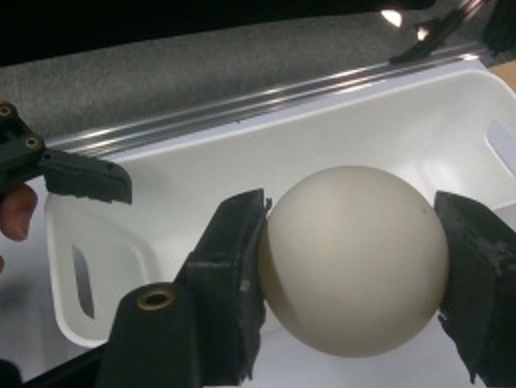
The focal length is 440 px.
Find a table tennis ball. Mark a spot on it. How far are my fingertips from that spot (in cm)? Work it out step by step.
Where the fingertips would meet: at (339, 228), depth ≈ 11.2 cm
Table tennis ball: at (355, 241), depth ≈ 8.3 cm
Ahead = object depth - fingertip depth = 8.3 - 11.2 = -2.9 cm
Right of the fingertips ≈ 0.1 cm
Down from the fingertips ≈ 0.1 cm
Distance = sqrt(ahead^2 + right^2 + down^2) = sqrt((-2.9)^2 + 0.1^2 + 0.1^2) = 2.9 cm
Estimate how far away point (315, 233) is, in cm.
8.5
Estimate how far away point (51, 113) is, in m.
1.259
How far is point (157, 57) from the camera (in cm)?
138.8
